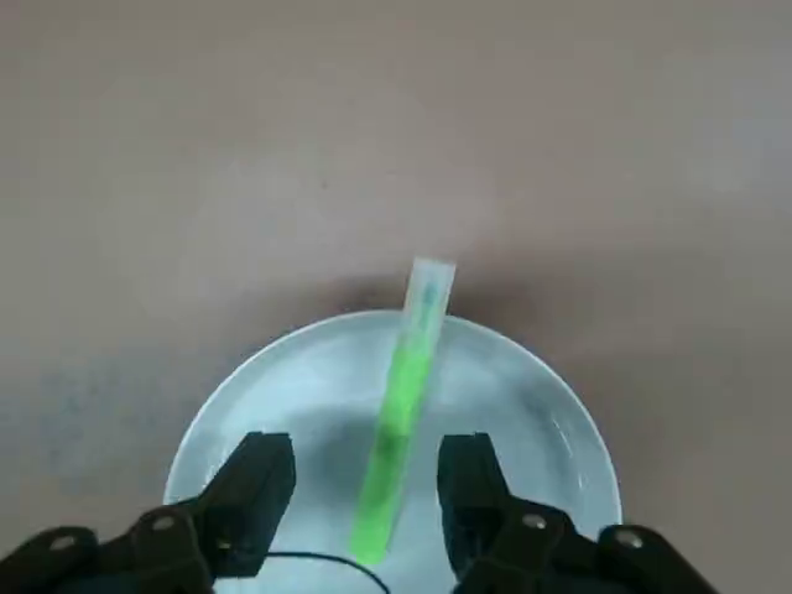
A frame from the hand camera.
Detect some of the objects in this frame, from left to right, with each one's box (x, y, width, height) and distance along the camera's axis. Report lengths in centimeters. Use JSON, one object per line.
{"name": "white plate", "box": [165, 311, 456, 283], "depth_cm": 20.0}
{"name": "green plastic tube", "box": [350, 260, 104, 304], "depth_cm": 18.4}

